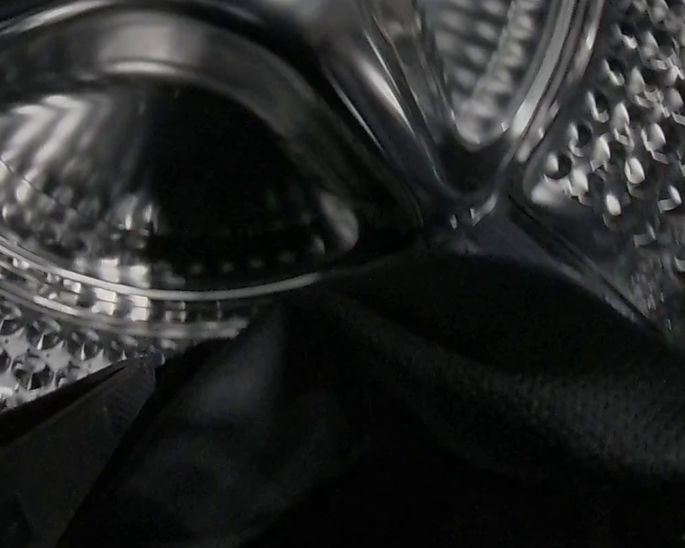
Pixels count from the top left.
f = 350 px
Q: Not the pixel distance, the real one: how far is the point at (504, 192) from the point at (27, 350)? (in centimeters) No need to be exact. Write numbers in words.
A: thirty-six centimetres
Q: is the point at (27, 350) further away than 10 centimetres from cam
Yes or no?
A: yes
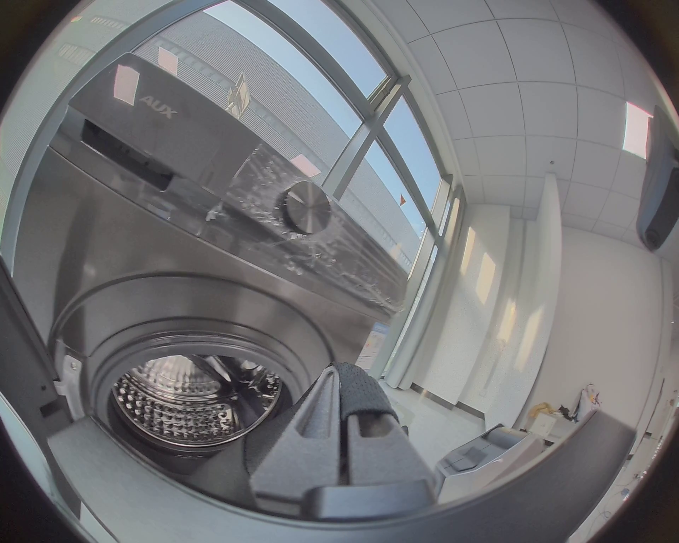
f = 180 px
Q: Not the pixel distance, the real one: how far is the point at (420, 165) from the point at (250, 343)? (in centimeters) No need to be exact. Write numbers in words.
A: two hundred thirty centimetres
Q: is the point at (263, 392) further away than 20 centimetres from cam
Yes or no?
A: yes
